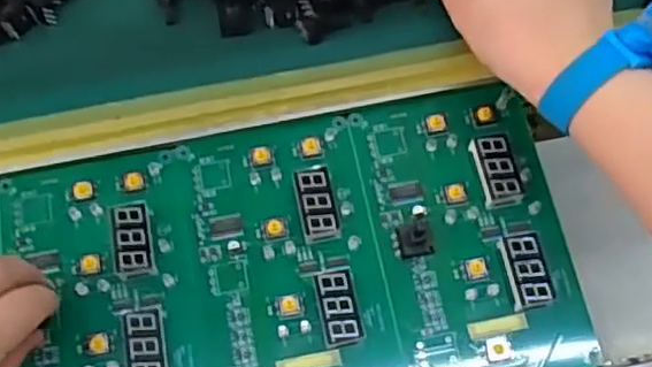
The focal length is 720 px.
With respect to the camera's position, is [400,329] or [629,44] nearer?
[629,44]

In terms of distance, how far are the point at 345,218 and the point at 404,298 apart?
2.15 inches

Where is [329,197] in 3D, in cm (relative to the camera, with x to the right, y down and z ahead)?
(0.2, 0.8, 39.3)

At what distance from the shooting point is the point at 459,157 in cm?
41.0

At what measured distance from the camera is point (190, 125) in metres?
0.415

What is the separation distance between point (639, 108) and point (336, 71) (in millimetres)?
169

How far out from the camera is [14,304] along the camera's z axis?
0.316 m

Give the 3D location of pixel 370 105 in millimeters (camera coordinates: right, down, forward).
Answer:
(26, -45, 426)

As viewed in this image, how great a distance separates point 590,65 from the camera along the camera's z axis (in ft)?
1.129

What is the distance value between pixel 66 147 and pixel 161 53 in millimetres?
83

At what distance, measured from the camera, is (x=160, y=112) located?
0.412m

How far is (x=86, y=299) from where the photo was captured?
0.380 meters

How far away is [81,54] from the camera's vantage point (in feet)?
1.445

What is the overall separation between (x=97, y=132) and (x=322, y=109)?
0.128m

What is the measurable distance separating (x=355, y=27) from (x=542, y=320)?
19.8 cm

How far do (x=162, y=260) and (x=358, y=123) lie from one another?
136mm

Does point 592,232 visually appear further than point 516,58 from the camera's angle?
Yes

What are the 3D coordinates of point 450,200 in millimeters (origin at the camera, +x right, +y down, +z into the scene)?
(69, 10, 400)

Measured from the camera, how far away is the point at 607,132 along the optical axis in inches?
13.32

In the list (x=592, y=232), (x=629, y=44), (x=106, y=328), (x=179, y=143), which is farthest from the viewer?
(x=592, y=232)

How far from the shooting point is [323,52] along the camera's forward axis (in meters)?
0.429

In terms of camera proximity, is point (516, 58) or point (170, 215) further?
point (170, 215)

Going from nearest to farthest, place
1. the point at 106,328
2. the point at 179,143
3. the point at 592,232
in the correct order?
the point at 106,328 → the point at 179,143 → the point at 592,232
